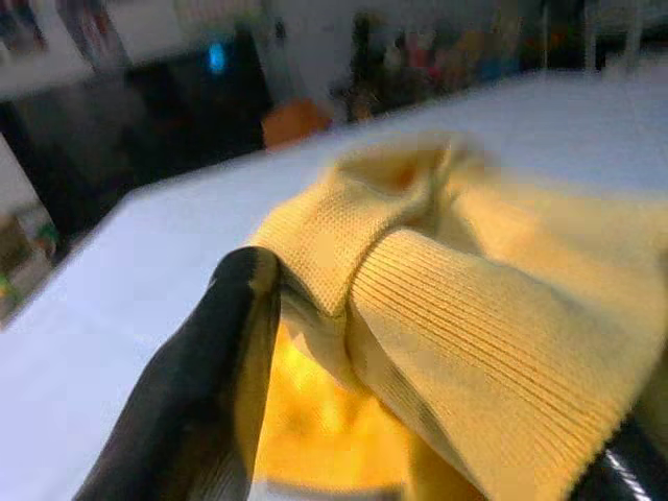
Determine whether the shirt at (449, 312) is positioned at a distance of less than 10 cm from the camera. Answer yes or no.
Yes
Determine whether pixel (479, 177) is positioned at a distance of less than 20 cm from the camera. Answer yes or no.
Yes
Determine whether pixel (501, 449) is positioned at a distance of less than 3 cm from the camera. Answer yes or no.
No
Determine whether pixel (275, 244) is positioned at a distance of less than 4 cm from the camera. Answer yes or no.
No
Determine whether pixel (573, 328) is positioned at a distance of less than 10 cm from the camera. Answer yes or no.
Yes
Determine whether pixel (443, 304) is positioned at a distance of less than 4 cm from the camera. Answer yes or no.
No
